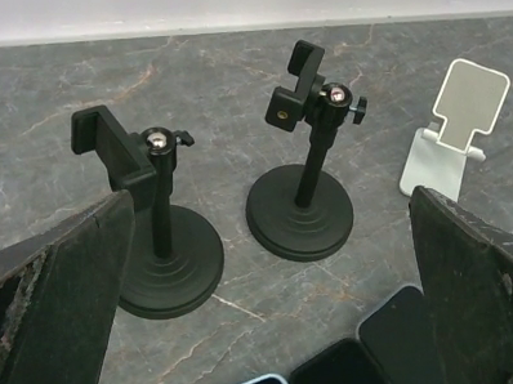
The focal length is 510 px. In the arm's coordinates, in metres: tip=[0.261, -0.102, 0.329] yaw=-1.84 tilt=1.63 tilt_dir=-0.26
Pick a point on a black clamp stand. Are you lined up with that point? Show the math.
Black clamp stand: at (177, 255)
Going straight down, the gripper lands: below the image
Gap right in the image ≈ -0.052 m
Gap up in the image ≈ 0.147 m
Image right, in the arm's axes = (cos(yaw), sin(yaw)) = (cos(-1.84), sin(-1.84)) = (-0.266, -0.964)
Image up, in the arm's axes = (-sin(yaw), cos(yaw)) = (0.964, -0.266)
Move = gap right · image right + gap up · image up = -0.052 · (-0.266, -0.964) + 0.147 · (0.964, -0.266) = (0.156, 0.011) m
New position = tip + move = (0.261, -0.102) + (0.156, 0.011) = (0.417, -0.091) m
Distance to move = √(0.156² + 0.011²) = 0.156 m
Lined up (within 0.02 m)? 0.156 ≥ 0.02, so no
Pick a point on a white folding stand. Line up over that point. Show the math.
White folding stand: at (472, 92)
Going straight down, the gripper lands: below the image
Gap right in the image ≈ 0.238 m
Gap up in the image ≈ 0.316 m
Image right, in the arm's axes = (cos(yaw), sin(yaw)) = (cos(-1.84), sin(-1.84)) = (-0.266, -0.964)
Image up, in the arm's axes = (-sin(yaw), cos(yaw)) = (0.964, -0.266)
Move = gap right · image right + gap up · image up = 0.238 · (-0.266, -0.964) + 0.316 · (0.964, -0.266) = (0.241, -0.313) m
New position = tip + move = (0.261, -0.102) + (0.241, -0.313) = (0.502, -0.415) m
Distance to move = √(0.241² + (-0.313)²) = 0.395 m
Already lined up (within 0.02 m)? 0.395 ≥ 0.02, so no
